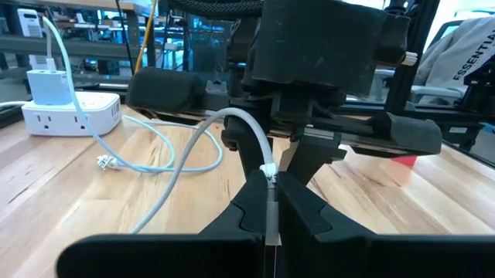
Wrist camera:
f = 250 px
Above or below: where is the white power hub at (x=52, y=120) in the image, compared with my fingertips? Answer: above
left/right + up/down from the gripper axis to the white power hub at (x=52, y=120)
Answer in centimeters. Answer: 27.3 cm left, 3.1 cm down
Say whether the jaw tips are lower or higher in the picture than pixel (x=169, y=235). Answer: higher
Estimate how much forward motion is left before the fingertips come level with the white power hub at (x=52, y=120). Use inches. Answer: 8.7 in
